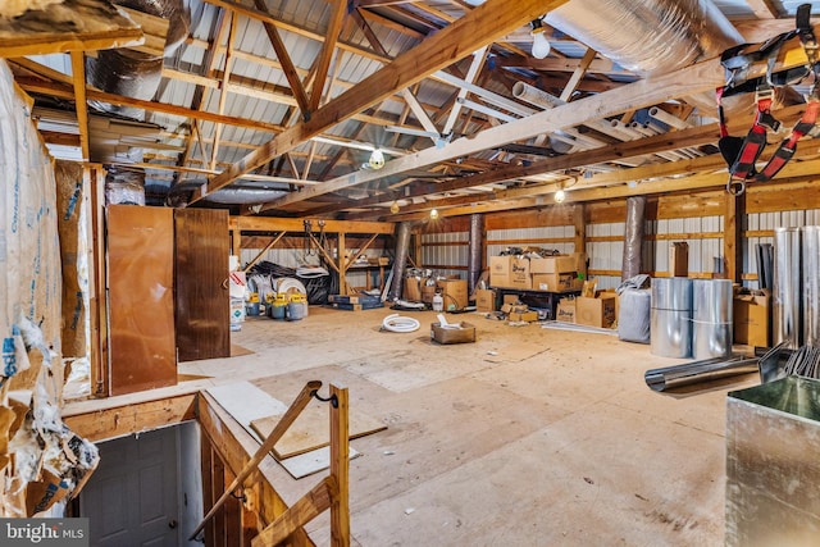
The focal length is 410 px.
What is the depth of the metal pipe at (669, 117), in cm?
311.6
